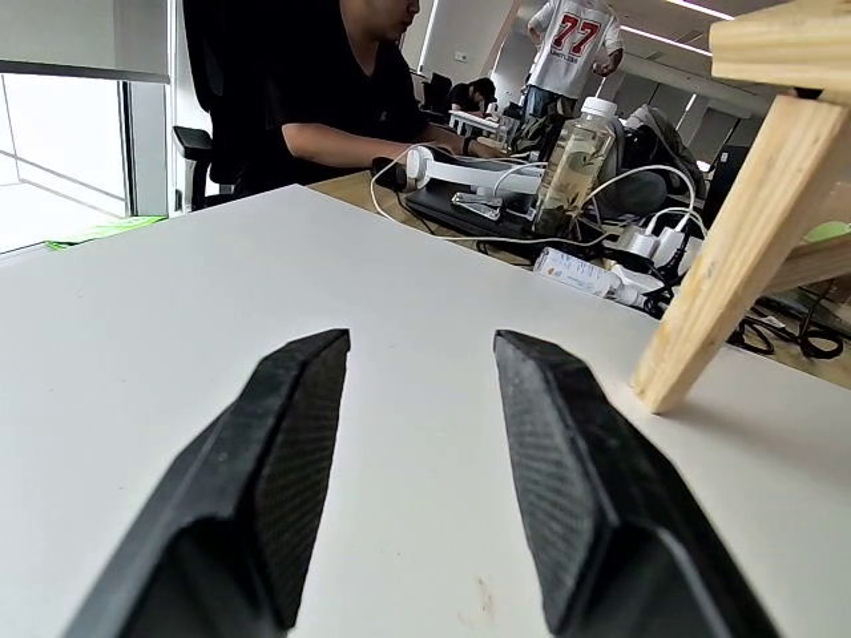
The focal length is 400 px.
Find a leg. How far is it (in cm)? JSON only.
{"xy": [799, 153], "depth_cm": 21.3}
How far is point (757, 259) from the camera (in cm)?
23.7
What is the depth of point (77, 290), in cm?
25.5
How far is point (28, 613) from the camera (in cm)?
11.8
